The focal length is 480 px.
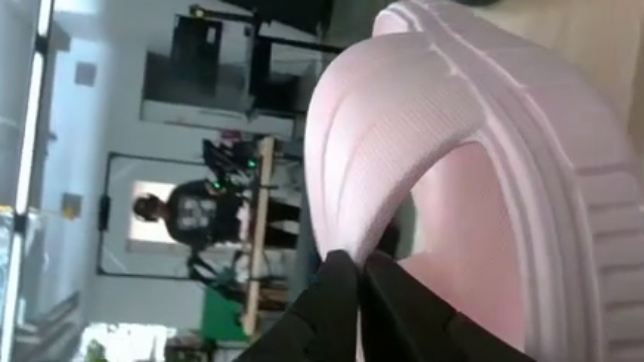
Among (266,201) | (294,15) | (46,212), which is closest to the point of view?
(266,201)

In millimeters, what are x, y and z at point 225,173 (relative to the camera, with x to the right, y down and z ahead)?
(-704, -53, 3467)

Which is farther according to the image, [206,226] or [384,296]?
[206,226]

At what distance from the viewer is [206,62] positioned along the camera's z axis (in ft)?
10.736

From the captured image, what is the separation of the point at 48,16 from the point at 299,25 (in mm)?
2070

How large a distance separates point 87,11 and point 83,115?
0.849 m

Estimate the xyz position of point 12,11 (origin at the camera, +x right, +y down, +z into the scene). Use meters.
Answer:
(-2.220, -1.218, 3.382)

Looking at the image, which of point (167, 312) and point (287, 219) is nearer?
point (287, 219)

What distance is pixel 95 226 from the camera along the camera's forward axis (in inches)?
148.70

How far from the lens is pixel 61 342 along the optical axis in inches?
146.61

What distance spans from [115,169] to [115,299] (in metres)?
1.053

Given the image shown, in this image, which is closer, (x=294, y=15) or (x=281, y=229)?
(x=281, y=229)

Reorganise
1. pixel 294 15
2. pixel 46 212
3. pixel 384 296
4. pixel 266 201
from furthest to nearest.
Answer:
pixel 294 15 > pixel 46 212 > pixel 266 201 > pixel 384 296

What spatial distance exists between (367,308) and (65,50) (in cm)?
436.4

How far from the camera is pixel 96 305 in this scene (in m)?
3.775

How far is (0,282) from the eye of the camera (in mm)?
3488

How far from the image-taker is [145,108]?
3.911m

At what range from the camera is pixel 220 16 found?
3.154 m

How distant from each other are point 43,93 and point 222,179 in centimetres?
136.8

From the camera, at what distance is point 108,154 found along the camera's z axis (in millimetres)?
3822

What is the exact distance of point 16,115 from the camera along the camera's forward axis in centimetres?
344.7

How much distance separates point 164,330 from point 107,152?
1533mm

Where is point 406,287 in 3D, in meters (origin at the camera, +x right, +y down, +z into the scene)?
(0.015, 0.019, 0.084)
